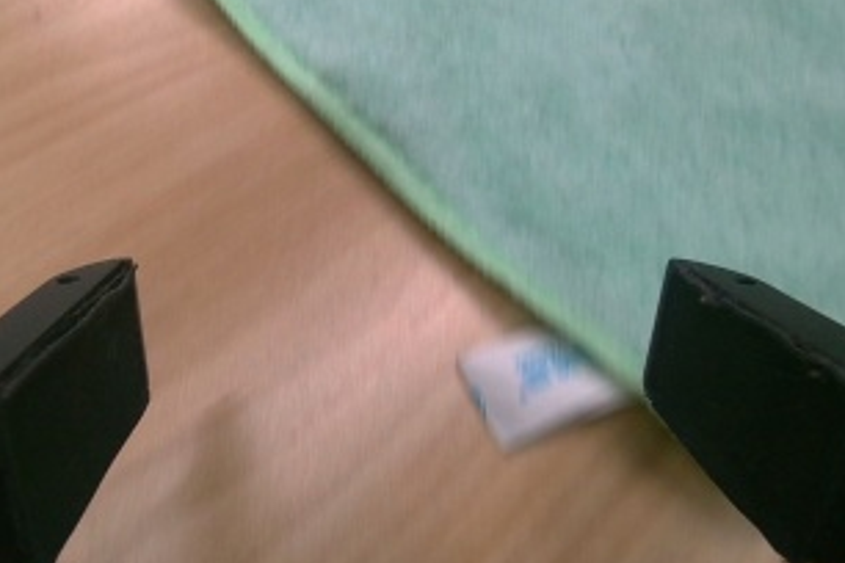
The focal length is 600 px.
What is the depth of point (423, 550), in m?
0.114
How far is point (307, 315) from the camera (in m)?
0.134
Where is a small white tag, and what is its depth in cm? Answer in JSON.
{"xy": [539, 387], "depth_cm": 12.7}
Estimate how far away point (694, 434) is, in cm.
8.2
